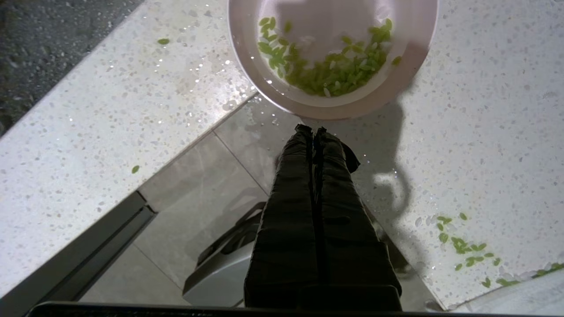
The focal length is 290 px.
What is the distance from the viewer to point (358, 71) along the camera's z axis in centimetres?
20.2

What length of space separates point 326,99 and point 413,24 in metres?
0.071

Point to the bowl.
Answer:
[326, 22]

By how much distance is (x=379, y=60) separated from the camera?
19.9cm

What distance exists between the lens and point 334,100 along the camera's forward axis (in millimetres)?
204

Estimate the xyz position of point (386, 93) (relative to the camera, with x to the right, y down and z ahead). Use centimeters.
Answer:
(6.7, -4.5, 18.7)

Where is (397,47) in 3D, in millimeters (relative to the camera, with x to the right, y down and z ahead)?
(76, -77, 191)

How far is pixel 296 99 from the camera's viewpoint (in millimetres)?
206

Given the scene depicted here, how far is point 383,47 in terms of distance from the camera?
199 millimetres

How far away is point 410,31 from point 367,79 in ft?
0.128

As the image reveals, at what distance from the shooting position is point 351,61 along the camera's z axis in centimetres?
20.5

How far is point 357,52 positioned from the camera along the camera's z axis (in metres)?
0.205

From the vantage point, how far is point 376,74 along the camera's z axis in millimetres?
199
